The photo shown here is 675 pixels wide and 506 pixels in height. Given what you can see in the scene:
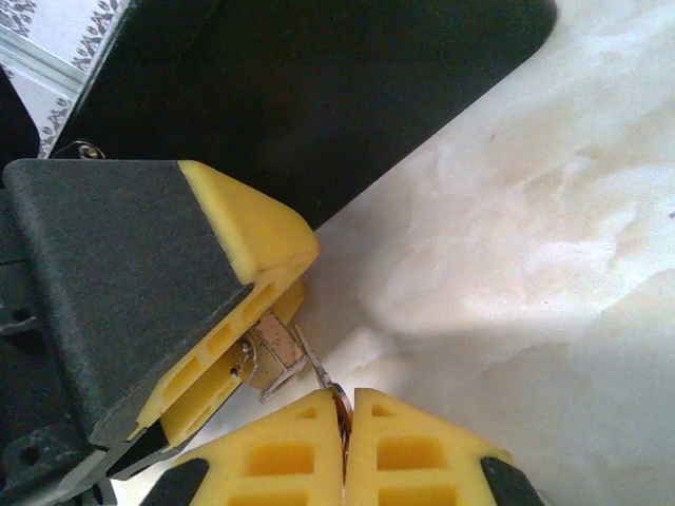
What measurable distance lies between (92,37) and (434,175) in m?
0.720

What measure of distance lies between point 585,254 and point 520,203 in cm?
2.1

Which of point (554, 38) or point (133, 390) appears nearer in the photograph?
point (133, 390)

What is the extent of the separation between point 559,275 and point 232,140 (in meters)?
0.096

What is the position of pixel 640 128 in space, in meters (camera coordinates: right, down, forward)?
(0.063, -0.027, 0.085)

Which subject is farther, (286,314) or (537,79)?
(286,314)

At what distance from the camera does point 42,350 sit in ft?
0.253

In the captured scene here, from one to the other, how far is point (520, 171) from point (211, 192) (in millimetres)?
75

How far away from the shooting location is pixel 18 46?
650 mm

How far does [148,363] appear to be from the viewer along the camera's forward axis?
0.071 metres

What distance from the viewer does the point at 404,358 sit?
4.25 inches

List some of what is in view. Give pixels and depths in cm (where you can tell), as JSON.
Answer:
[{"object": "padlock", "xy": [276, 339], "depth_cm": 10.4}, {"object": "key", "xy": [317, 364]}, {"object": "pale marbled table", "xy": [527, 265], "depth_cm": 9.3}]

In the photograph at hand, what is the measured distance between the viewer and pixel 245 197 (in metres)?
0.100

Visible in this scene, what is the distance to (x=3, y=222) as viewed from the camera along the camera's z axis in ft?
0.273

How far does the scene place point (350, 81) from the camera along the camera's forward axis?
0.118 metres

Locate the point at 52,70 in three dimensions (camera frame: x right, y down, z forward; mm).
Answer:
(-474, -311, 681)

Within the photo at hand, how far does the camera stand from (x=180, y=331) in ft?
0.247

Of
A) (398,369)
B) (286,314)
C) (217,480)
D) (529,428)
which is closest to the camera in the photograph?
(217,480)
